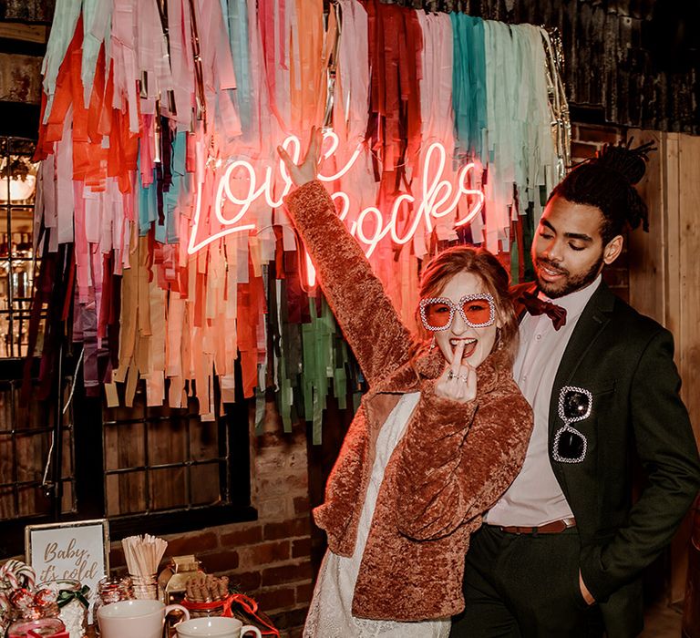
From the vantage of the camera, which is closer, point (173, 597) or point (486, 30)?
point (173, 597)

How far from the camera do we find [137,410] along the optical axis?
447 cm

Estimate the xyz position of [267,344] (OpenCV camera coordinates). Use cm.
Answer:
(-27, 8, 263)

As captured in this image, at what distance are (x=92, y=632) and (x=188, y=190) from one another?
4.17 ft

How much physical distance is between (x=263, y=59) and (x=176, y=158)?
1.38ft

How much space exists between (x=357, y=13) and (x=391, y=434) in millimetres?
1375

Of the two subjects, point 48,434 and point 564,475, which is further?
point 48,434

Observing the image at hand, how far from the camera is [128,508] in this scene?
4801 millimetres

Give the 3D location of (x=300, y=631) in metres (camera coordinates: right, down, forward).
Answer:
(-0.26, 1.62, 4.16)

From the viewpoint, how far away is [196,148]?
2.43 metres

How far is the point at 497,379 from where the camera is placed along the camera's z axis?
6.90 ft

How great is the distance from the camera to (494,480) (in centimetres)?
202

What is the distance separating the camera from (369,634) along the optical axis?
2145 mm

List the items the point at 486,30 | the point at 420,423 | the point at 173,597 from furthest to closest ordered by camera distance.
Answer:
the point at 486,30 → the point at 173,597 → the point at 420,423

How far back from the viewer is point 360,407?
233 cm

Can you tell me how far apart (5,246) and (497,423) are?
3.37 metres

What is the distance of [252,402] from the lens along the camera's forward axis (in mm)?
4305

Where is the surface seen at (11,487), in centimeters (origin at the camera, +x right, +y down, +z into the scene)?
(-174, 86, 413)

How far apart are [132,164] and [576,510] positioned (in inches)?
61.8

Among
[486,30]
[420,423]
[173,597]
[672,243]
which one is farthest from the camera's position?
[672,243]

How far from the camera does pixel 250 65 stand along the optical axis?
96.1 inches

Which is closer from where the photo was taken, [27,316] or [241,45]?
[241,45]

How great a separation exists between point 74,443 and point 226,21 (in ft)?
7.01
